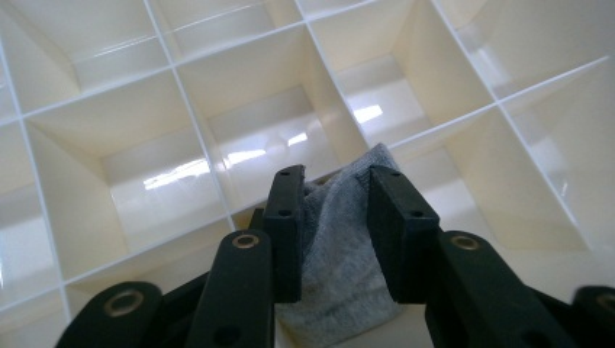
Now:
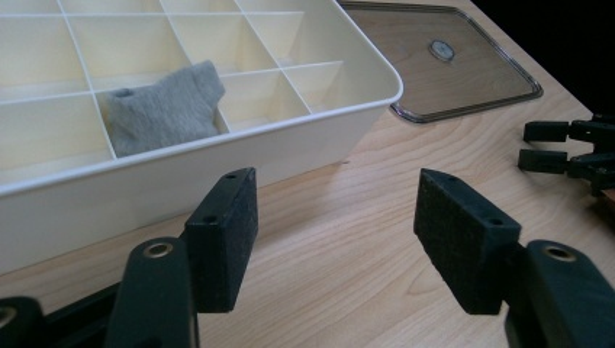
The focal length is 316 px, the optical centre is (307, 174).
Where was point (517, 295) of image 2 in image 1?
on the gripper
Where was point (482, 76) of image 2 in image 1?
out of view
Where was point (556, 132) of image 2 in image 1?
out of view
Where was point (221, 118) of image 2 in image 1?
hidden
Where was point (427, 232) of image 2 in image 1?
on the gripper
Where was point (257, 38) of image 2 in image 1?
[448, 34]
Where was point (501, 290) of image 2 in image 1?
on the gripper
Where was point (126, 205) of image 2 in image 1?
out of view
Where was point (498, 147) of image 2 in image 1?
out of view
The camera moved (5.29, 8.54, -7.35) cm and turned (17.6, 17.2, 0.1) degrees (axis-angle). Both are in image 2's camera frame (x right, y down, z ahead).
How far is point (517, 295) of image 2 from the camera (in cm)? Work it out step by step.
Same point in image 1: it moves with the camera, so can't triangulate
Estimated depth ≈ 6.6 cm
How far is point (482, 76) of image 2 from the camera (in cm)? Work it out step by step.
Same point in image 1: out of view, so can't triangulate
Estimated depth ≈ 42.4 cm
